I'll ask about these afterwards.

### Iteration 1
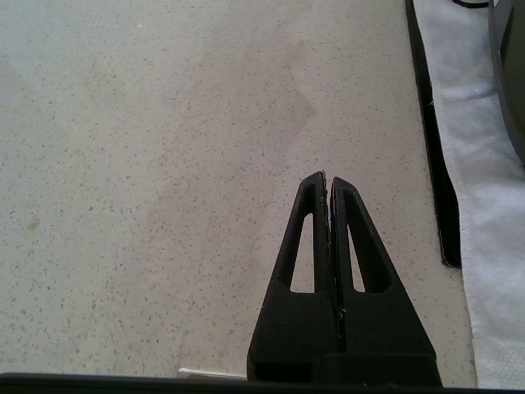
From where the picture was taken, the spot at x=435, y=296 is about 29 cm away.
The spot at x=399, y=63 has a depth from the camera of 44 cm.

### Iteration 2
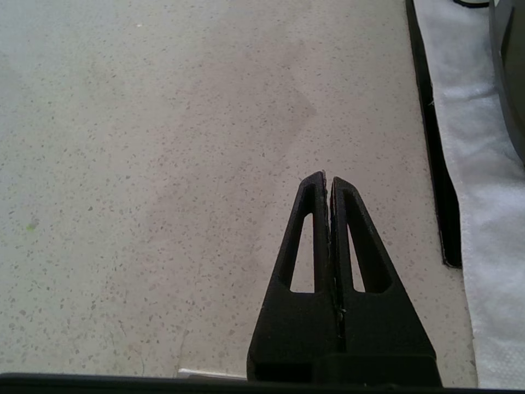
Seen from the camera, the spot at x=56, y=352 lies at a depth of 30 cm.

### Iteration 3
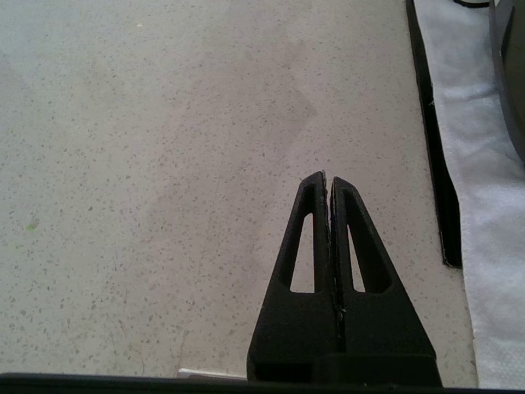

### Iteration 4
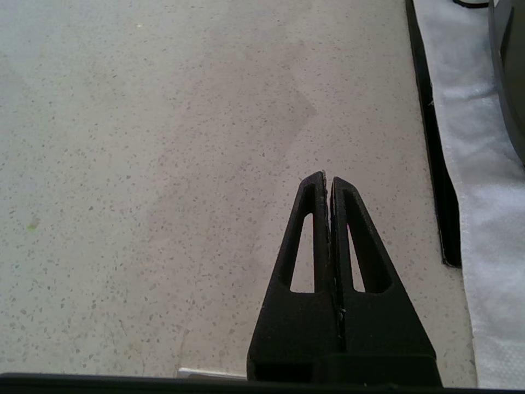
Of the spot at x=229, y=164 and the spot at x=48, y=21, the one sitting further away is the spot at x=48, y=21.
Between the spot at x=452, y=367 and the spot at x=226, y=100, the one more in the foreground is the spot at x=452, y=367.
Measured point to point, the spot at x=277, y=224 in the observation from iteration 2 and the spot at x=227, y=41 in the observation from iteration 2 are 28 cm apart.
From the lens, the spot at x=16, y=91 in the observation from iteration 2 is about 45 cm away.
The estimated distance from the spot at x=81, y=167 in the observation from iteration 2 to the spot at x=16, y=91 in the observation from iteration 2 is 16 cm.
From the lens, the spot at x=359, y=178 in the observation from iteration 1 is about 35 cm away.
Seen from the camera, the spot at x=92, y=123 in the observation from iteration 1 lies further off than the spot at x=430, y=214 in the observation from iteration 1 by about 9 cm.
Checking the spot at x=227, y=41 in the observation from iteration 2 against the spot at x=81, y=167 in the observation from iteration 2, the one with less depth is the spot at x=81, y=167 in the observation from iteration 2.
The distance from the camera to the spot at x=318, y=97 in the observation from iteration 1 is 41 cm.
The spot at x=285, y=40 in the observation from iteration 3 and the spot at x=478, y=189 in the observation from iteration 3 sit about 30 cm from each other.
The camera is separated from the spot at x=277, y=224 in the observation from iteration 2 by 33 cm.
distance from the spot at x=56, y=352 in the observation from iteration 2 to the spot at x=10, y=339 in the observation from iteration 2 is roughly 4 cm
